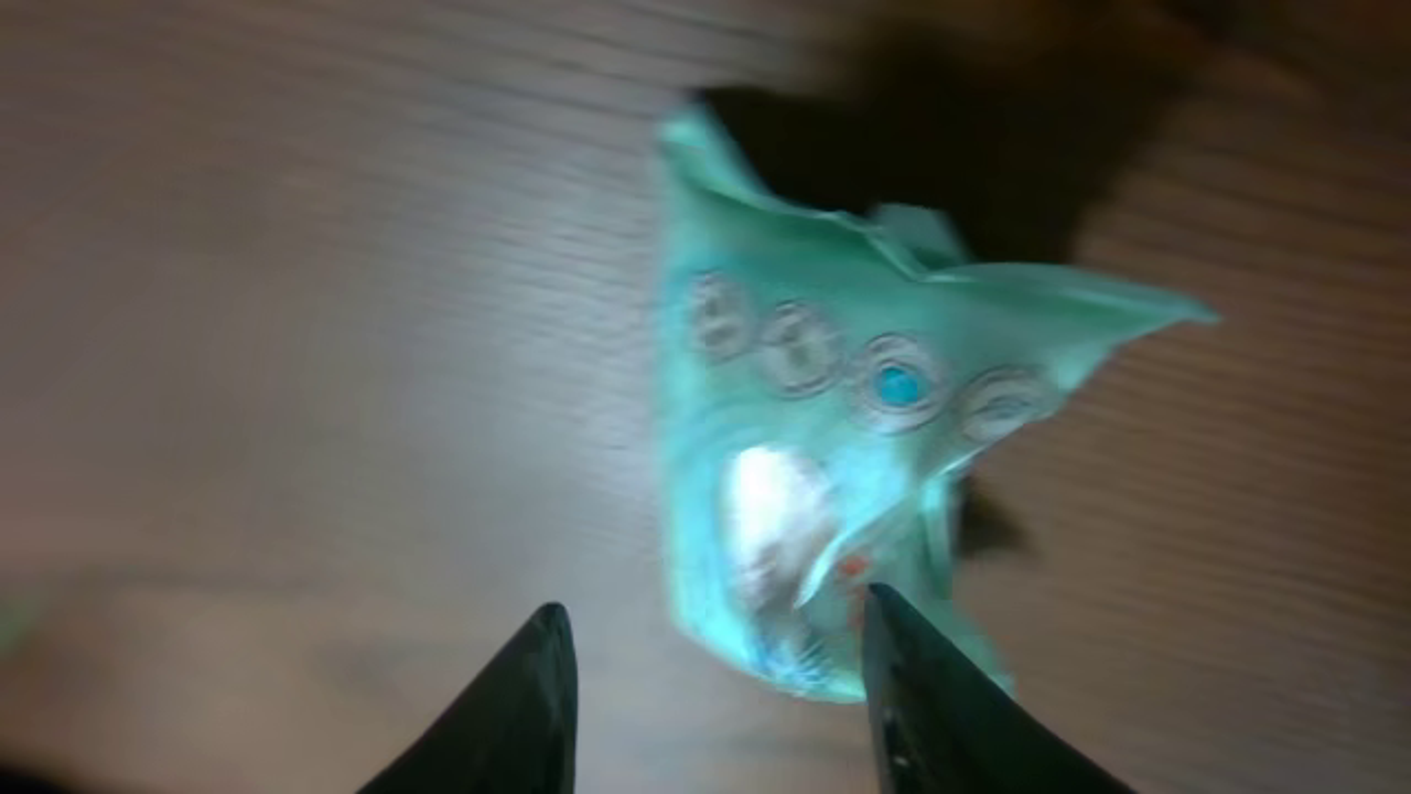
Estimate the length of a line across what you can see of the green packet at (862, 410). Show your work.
True size ≈ 8.7 cm
Opposite edges: (756, 677), (940, 216)
Size in pixels = √((940 − 756)² + (677 − 216)²) = 496 px
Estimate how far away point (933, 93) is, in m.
0.12
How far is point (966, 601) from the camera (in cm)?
17.5
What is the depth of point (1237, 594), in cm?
15.9
